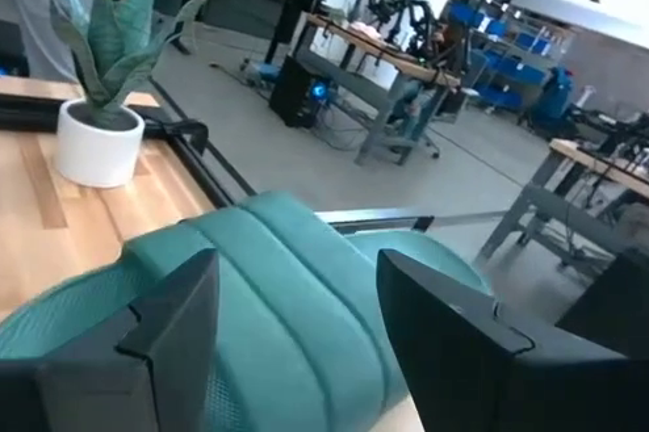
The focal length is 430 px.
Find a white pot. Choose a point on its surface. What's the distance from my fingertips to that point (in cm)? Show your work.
Where the fingertips would meet: at (310, 265), depth ≈ 10.9 cm
White pot: at (100, 135), depth ≈ 47.8 cm
Ahead = object depth − fingertip depth = 47.8 − 10.9 = 36.9 cm
Right of the fingertips ≈ -19.8 cm
Down from the fingertips ≈ -8.1 cm
Straight-line distance = √(ahead² + right² + down²) = √(36.9² + (-19.8)² + (-8.1)²) = 42.7 cm
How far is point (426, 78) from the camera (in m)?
3.23
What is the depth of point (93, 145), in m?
0.48
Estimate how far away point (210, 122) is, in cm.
315.0
